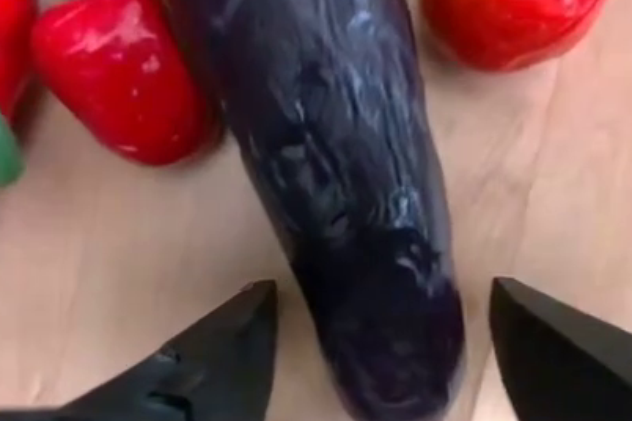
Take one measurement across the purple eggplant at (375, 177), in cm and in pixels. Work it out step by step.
Real size ≈ 3.0 cm
Edges: (272, 223), (435, 151)
Size in the image = √((435 − 272)² + (223 − 151)²) = 178 px
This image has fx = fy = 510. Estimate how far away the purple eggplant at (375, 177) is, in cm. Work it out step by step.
Depth = focal length × real size ÷ size in the image = 510 × 3.0 ÷ 178 = 8.6 cm
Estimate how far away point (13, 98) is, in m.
0.100
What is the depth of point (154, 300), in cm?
11.9
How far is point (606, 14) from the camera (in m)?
0.117
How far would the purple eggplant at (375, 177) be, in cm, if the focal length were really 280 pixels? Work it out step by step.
Depth = focal length × real size ÷ size in the image = 280 × 3.0 ÷ 178 = 4.7 cm
